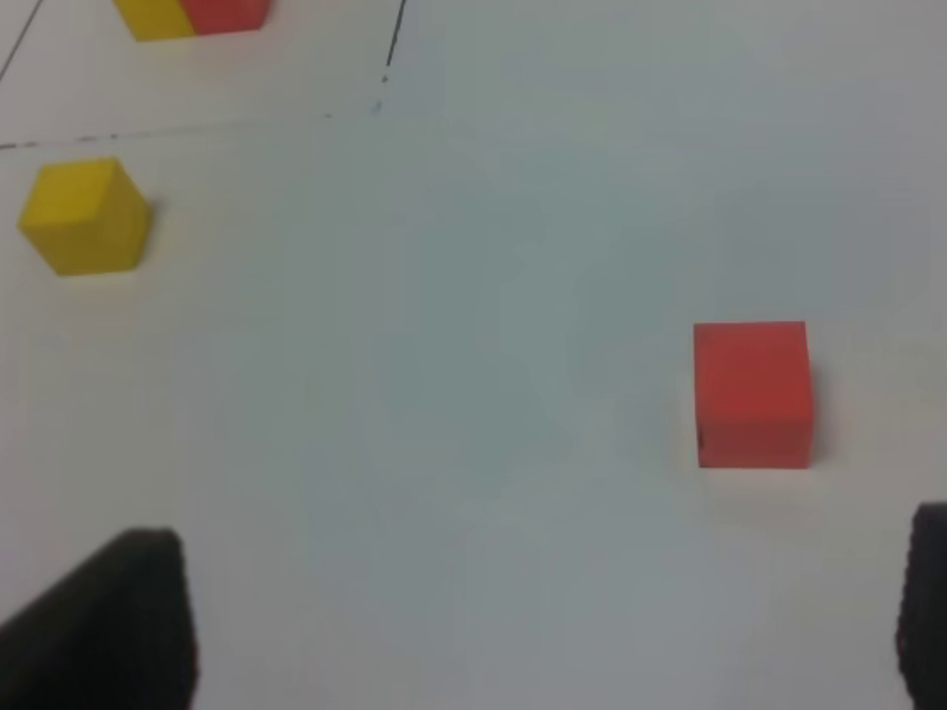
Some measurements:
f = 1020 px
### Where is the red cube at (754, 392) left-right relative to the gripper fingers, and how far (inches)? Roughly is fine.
4 in to the right

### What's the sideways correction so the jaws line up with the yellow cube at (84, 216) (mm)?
178 mm to the left

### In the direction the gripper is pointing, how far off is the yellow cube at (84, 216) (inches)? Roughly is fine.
14 in

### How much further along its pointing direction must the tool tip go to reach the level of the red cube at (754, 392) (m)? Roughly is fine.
0.21 m

